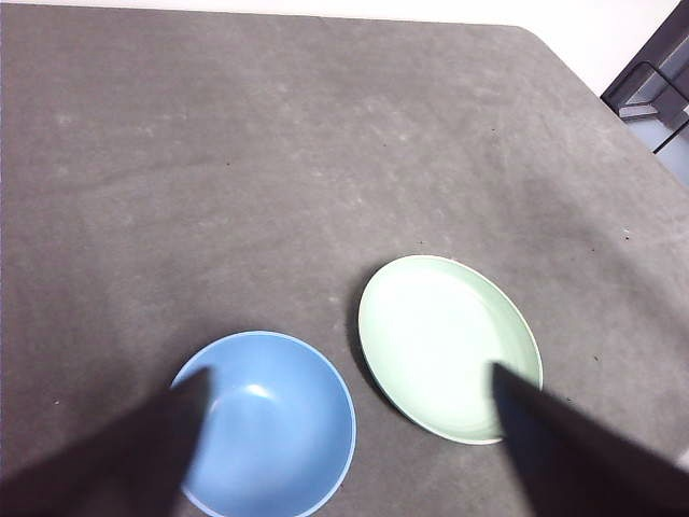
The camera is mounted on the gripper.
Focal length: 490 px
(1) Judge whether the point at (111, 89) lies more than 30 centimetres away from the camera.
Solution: yes
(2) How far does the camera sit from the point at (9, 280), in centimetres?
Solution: 39.1 centimetres
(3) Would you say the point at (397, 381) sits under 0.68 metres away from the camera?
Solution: yes
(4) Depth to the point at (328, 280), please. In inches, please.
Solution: 19.8 inches
